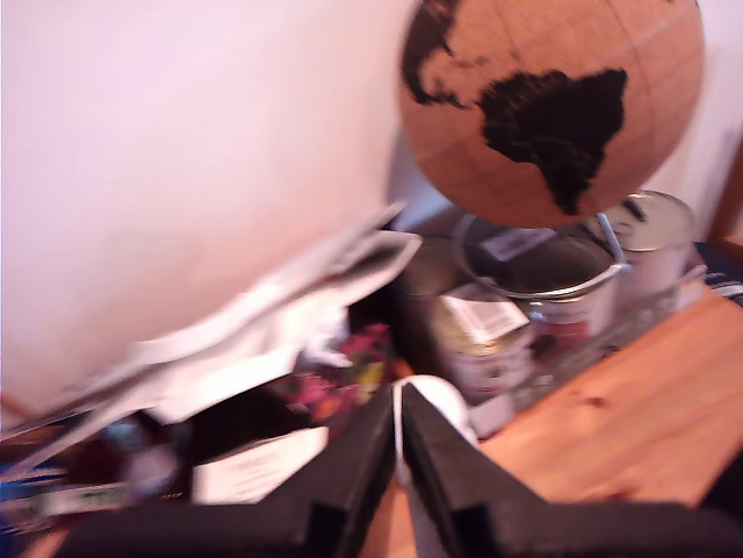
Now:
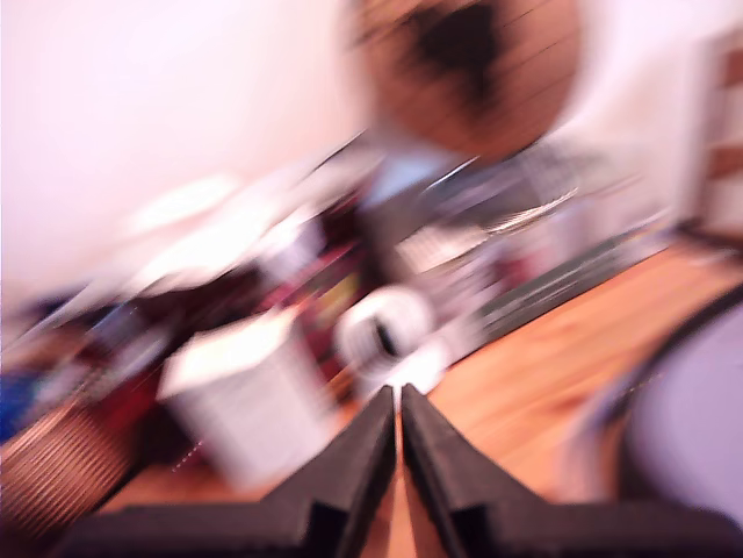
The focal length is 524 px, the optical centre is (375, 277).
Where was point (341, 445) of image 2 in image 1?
on the gripper
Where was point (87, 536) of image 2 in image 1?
on the gripper
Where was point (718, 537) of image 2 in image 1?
on the gripper
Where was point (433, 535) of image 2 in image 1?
on the gripper
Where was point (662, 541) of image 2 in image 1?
on the gripper
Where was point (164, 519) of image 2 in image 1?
on the gripper
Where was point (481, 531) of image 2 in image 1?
on the gripper
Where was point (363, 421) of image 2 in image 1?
on the gripper
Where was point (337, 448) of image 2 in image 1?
on the gripper
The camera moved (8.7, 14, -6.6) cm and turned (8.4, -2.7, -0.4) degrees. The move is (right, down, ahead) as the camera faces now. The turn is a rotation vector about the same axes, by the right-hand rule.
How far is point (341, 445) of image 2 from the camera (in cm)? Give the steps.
In image 1: it moves with the camera, so can't triangulate
Estimated depth ≈ 9.8 cm
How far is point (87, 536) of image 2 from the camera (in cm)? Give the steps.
In image 1: it moves with the camera, so can't triangulate
Estimated depth ≈ 5.5 cm
